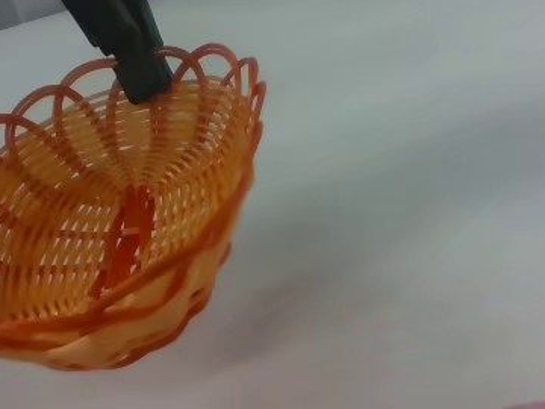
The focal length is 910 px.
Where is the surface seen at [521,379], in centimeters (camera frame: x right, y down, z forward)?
(8.6, 6.0, 32.7)

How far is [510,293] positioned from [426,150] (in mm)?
128

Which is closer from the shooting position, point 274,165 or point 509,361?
point 509,361

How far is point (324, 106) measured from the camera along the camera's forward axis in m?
0.547

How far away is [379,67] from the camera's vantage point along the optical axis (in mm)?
582

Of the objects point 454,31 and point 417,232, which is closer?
point 417,232

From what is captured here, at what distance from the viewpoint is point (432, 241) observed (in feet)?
1.338

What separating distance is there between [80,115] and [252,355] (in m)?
0.136

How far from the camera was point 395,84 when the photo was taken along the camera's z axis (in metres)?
0.557

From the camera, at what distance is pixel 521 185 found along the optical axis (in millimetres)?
434

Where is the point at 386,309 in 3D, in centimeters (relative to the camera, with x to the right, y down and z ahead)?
(4.6, 4.2, 37.3)

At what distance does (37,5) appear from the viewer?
0.850 metres

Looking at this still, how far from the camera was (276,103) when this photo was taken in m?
0.565

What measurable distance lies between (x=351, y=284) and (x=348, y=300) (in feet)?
0.036

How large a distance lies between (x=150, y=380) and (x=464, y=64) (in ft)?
0.995

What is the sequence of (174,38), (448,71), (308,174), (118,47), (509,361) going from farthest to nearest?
(174,38) > (448,71) > (308,174) > (118,47) > (509,361)

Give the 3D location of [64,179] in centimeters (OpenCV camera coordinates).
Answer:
(-9.2, -1.1, 40.2)

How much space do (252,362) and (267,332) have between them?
18 millimetres

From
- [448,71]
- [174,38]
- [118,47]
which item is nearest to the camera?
[118,47]

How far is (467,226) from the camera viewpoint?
16.23 inches

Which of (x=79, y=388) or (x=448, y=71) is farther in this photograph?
(x=448, y=71)

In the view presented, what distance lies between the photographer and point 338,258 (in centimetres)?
40.9

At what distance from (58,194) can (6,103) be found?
0.279 meters
